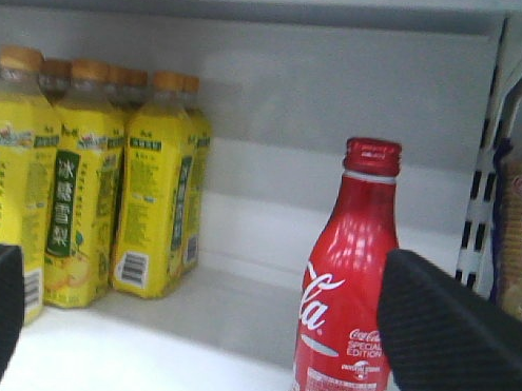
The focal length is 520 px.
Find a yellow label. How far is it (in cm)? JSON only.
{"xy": [92, 139], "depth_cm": 43.6}
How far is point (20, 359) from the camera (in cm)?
36.2
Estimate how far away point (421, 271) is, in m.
0.103
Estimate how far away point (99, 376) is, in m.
0.373
